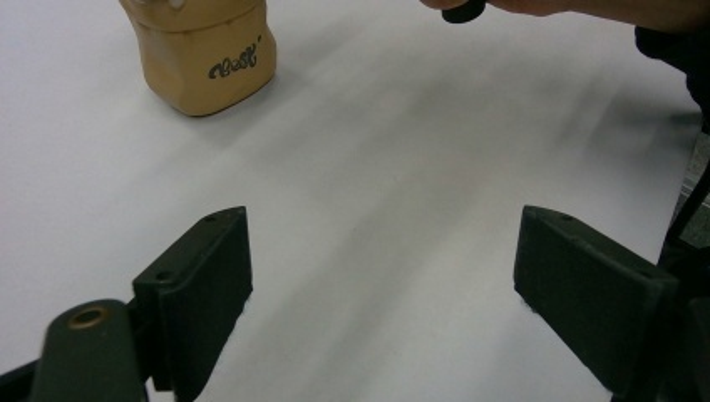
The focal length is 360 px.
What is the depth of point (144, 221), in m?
0.194
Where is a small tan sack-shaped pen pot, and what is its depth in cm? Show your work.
Position in the image: (205, 37)
Edge pixels: (141, 57), (275, 57)
Span in the image = 275 - 141 = 134 px
Actual span ≈ 7.8 cm
Depth = focal length * actual span / span in the image = 360 * 7.8 / 134 = 21.0 cm
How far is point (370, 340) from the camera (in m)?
0.171
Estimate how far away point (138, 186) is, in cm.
20.5
